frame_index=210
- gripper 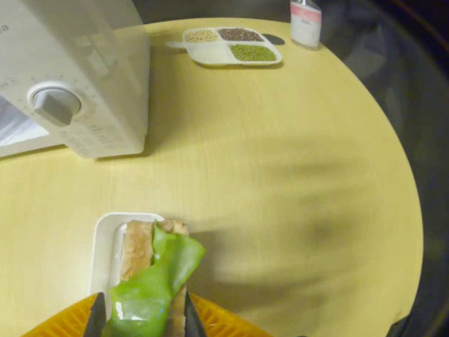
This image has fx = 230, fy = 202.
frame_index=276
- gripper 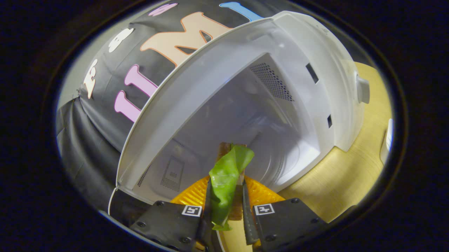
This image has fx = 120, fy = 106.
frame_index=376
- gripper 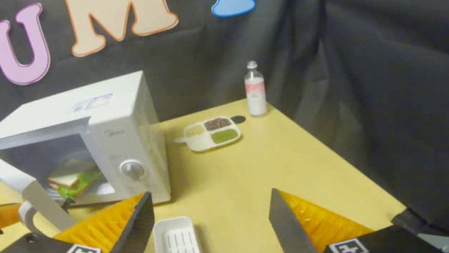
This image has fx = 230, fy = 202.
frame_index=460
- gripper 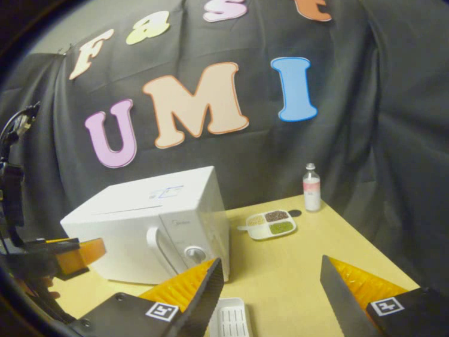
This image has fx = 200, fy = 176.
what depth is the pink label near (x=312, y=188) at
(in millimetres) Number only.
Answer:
574
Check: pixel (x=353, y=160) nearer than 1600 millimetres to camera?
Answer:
yep
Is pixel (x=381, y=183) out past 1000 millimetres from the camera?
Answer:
nope
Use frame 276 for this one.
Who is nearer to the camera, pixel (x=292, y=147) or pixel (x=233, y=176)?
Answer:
pixel (x=233, y=176)
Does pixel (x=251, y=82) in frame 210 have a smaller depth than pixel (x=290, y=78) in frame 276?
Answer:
nope
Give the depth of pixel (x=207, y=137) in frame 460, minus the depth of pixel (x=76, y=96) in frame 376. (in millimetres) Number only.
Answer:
250
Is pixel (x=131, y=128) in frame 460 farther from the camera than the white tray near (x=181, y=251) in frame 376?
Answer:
yep
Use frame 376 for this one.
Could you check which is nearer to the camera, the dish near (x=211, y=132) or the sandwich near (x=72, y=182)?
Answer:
sandwich
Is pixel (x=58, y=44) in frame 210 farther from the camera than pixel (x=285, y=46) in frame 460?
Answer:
nope
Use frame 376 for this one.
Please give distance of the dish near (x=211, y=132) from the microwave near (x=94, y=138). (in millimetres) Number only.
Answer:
384
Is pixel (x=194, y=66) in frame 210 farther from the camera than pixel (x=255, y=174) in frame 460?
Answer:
nope
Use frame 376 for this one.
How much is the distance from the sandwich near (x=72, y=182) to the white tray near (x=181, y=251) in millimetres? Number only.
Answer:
283
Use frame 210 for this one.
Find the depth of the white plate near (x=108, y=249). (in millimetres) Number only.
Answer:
183
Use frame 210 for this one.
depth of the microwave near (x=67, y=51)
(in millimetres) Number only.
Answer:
102
